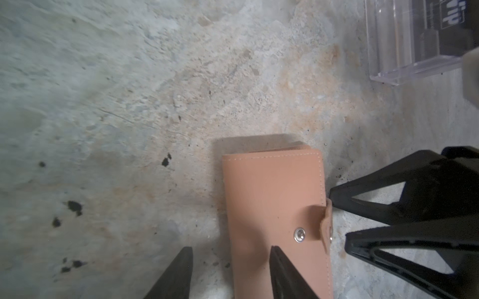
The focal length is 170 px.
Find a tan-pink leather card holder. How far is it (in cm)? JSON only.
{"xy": [277, 200], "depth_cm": 10.1}
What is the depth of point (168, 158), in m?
0.10
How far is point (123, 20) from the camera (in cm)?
8.8
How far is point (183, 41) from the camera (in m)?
0.10
